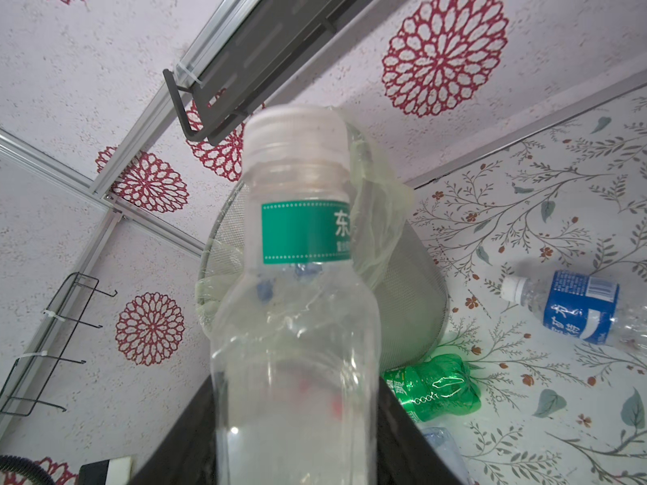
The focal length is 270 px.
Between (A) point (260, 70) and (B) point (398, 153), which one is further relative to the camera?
(B) point (398, 153)

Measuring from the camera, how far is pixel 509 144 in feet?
1.63

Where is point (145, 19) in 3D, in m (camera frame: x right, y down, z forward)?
(-0.258, -0.301, 0.360)

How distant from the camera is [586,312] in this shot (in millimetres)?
296

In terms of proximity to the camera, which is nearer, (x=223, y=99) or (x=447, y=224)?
(x=223, y=99)

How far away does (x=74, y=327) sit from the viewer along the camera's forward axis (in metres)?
0.52

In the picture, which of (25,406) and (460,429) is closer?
(460,429)

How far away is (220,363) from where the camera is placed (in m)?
0.08

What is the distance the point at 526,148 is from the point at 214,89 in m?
0.50

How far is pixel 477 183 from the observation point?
0.49m

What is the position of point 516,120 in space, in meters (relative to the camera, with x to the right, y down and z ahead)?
(0.329, -0.198, 0.506)

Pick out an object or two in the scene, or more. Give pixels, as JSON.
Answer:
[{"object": "clear white-capped bottle", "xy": [294, 293]}]

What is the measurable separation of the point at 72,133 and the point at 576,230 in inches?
34.19

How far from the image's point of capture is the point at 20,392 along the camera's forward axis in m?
0.43

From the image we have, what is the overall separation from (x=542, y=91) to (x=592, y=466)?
0.47 meters

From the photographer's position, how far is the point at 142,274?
0.68 metres

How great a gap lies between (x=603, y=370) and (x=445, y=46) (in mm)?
422

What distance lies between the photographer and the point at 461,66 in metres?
0.44
